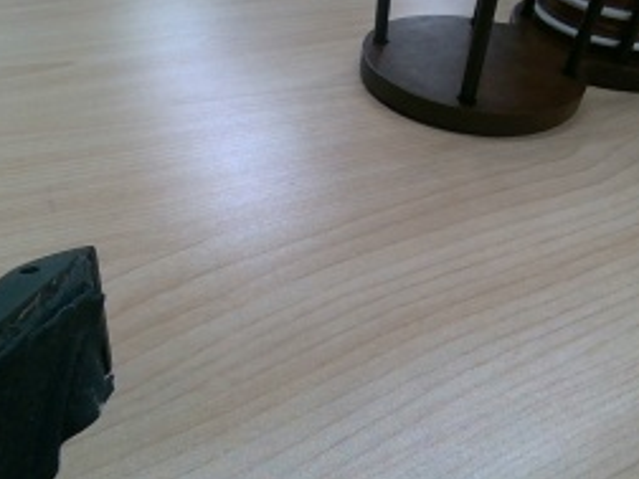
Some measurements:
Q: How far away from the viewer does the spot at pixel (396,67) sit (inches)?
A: about 10.1 inches
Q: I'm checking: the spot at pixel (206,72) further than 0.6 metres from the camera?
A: no
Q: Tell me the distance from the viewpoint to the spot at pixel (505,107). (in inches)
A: about 9.3 inches
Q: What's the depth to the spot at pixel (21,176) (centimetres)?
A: about 20.1 centimetres
